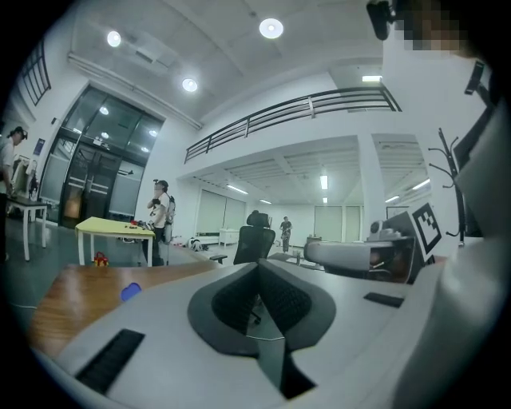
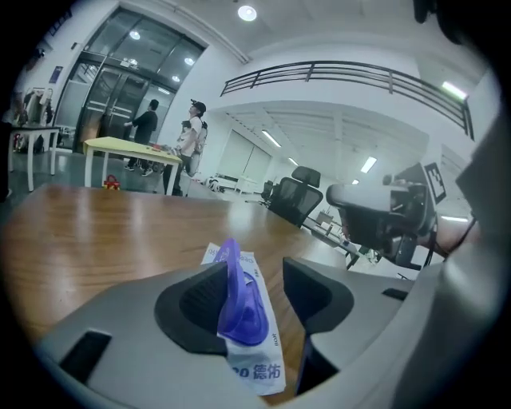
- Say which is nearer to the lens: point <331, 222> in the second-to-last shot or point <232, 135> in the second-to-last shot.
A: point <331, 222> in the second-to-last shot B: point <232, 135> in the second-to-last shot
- B: point <232, 135> in the second-to-last shot
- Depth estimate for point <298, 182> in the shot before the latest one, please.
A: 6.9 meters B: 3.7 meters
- B: 3.7 meters
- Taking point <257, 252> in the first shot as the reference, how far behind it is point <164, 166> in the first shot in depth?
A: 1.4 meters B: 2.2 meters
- B: 2.2 meters
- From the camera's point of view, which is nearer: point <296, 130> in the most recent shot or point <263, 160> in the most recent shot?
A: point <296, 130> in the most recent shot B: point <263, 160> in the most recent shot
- A: point <296, 130> in the most recent shot
